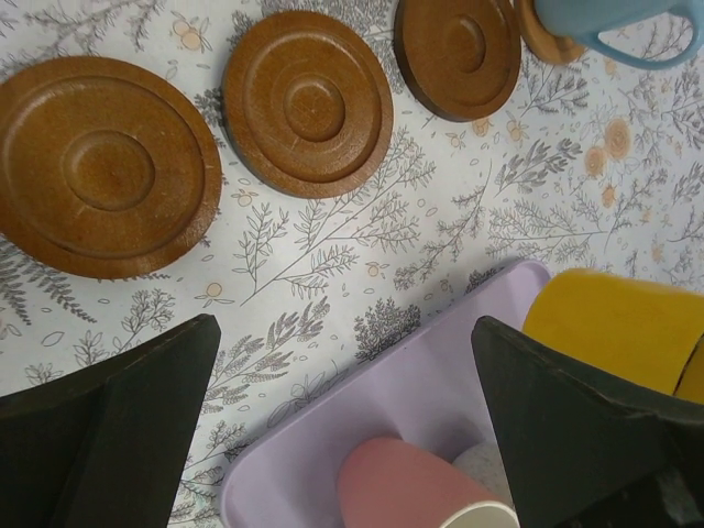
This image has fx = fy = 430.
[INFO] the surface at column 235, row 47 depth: 24 cm
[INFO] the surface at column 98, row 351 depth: 23 cm
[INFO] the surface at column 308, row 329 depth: 28 cm
